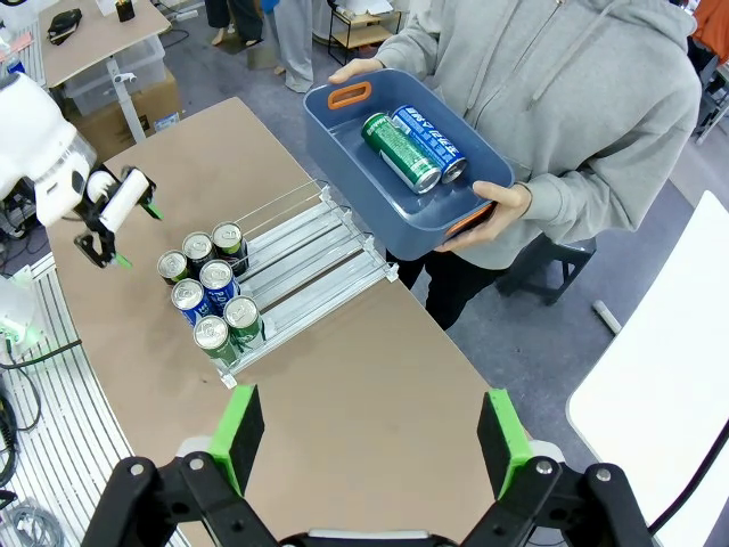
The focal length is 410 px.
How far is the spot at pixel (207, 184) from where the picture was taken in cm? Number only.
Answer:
84.6
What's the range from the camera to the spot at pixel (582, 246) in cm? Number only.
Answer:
148.4
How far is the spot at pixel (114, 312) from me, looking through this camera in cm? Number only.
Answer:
69.9
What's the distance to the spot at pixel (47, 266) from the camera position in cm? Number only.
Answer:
85.1
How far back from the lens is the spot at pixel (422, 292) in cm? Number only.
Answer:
178.2
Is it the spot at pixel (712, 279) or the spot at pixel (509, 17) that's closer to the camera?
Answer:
spot at pixel (509, 17)
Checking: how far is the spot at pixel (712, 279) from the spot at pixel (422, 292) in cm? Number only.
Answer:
118.0
